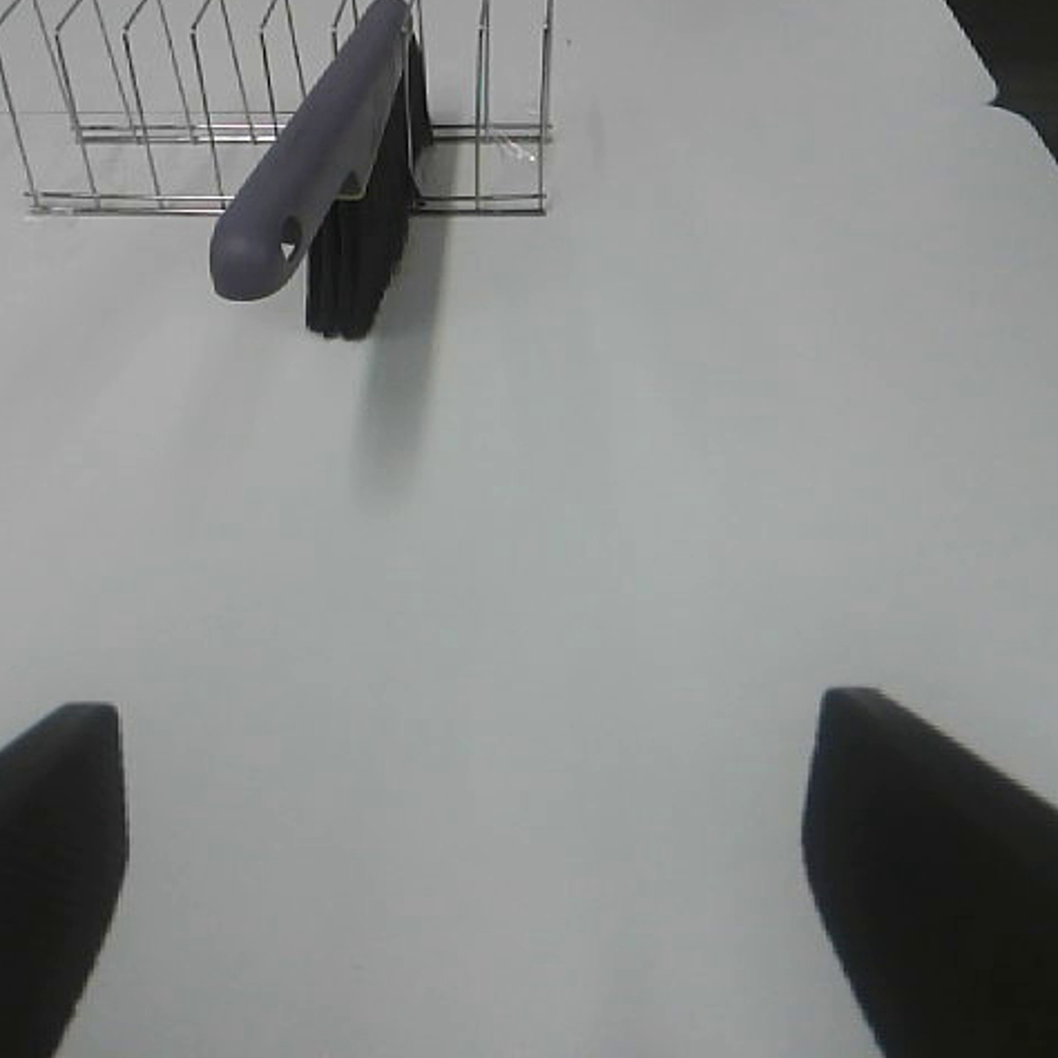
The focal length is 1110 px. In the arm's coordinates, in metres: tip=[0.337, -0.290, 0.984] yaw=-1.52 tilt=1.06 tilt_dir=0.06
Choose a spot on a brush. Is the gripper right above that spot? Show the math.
Brush: at (329, 143)
Spot straight below the gripper: below the picture
Error right in the picture ≈ -0.049 m
Error up in the picture ≈ 0.349 m
Picture right, in the arm's axes = (cos(yaw), sin(yaw)) = (cos(-1.52), sin(-1.52)) = (0.051, -0.999)
Picture up, in the arm's axes = (-sin(yaw), cos(yaw)) = (0.999, 0.051)
Move = error right · picture right + error up · picture up = -0.049 · (0.051, -0.999) + 0.349 · (0.999, 0.051) = (0.346, 0.067) m
Goal = tip + move = (0.337, -0.290) + (0.346, 0.067) = (0.683, -0.223) m
Distance to move = √(0.346² + 0.067²) = 0.352 m
Lined up (within 0.02 m)? 0.352 ≥ 0.02, so no
